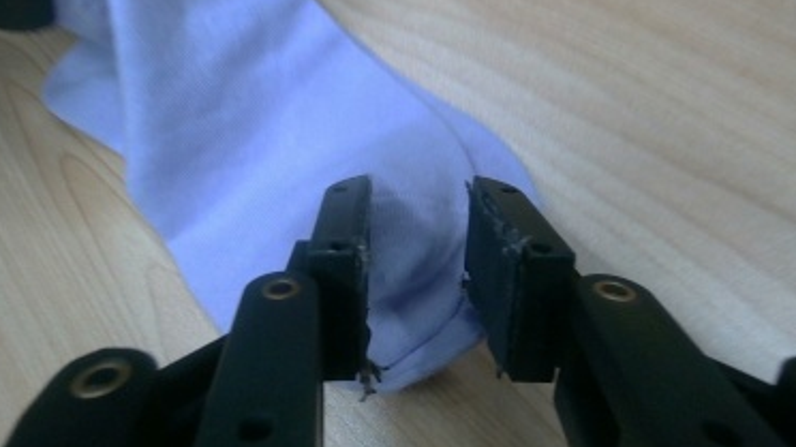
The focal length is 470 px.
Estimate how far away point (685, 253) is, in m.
0.117
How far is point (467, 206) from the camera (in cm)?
10.5
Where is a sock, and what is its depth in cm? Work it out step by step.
Position in the image: (215, 78)
Endpoints: (161, 232), (338, 29)
Apparent span = √((338 - 161)² + (232 - 29)²) = 269 px
Actual span ≈ 8.5 cm
Depth = focal length · actual span / apparent span = 470 · 8.5 / 269 = 14.9 cm
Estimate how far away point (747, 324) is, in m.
0.109
